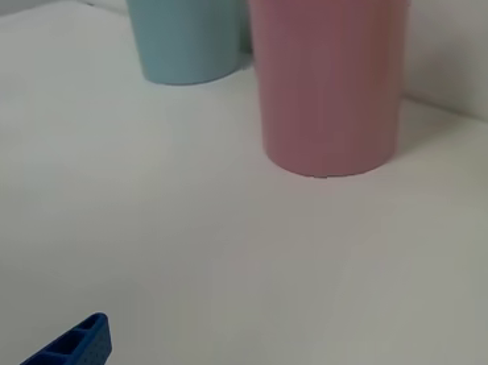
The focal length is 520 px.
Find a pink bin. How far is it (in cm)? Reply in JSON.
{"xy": [329, 21], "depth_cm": 44.4}
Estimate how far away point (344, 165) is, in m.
0.531
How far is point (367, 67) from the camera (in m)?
0.477
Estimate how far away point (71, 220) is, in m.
0.487
